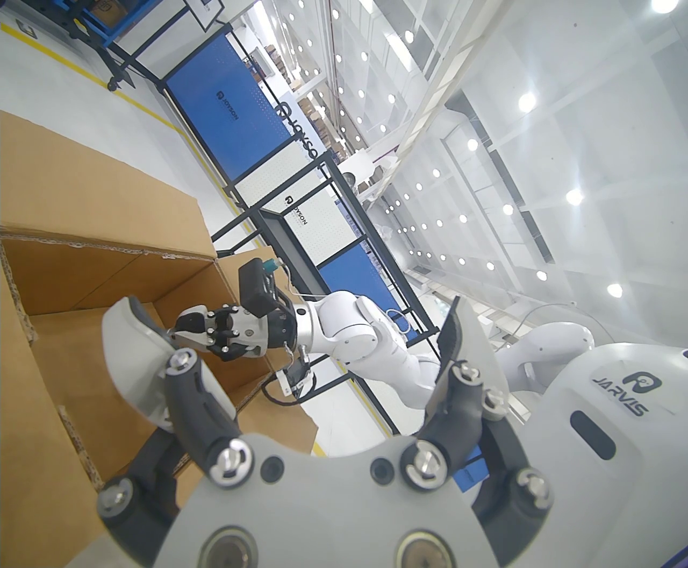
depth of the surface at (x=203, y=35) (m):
2.61
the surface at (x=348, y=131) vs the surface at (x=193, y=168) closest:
surface at (x=193, y=168)
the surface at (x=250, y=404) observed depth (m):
0.33
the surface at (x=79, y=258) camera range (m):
0.25
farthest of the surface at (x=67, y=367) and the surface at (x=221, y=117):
surface at (x=221, y=117)
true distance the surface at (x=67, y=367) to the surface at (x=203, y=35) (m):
3.83
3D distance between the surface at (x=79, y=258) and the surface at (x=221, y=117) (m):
3.38
